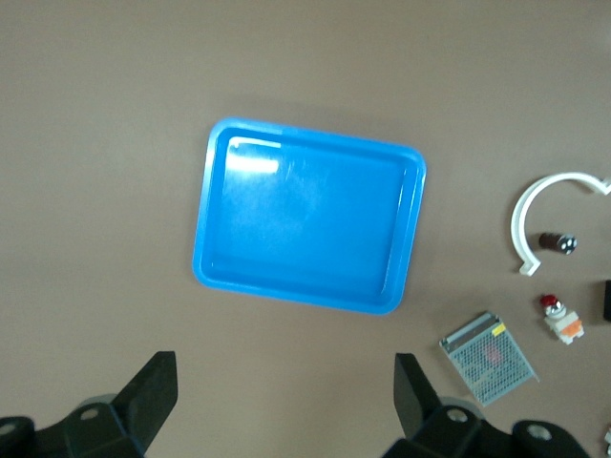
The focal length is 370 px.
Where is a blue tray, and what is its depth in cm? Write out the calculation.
Pixel: (308, 212)
Endpoints: (201, 198), (413, 234)
Size in the image = √((413 - 201)² + (234 - 198)²) = 215 px
Physical size ≈ 33.4 cm
Distance from the camera = focal length · physical size / size in the image = 370 · 33.4 / 215 = 57.5 cm
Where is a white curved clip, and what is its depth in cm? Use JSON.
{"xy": [531, 264], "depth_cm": 58.8}
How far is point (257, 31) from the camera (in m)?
0.570
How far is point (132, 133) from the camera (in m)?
0.585
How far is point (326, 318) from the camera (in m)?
0.618
